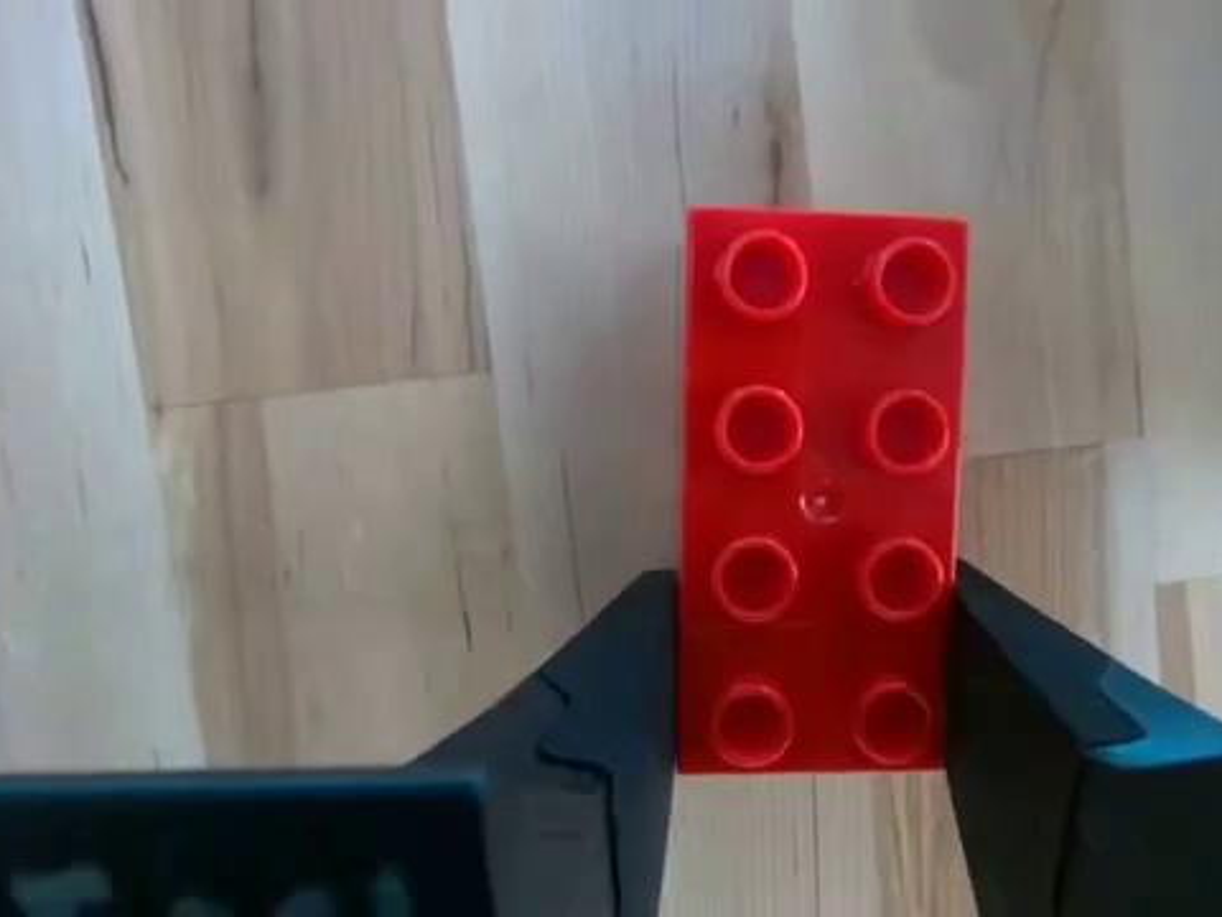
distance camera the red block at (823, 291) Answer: about 88 millimetres
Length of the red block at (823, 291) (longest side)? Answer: about 61 millimetres
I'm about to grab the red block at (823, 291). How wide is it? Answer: about 30 millimetres
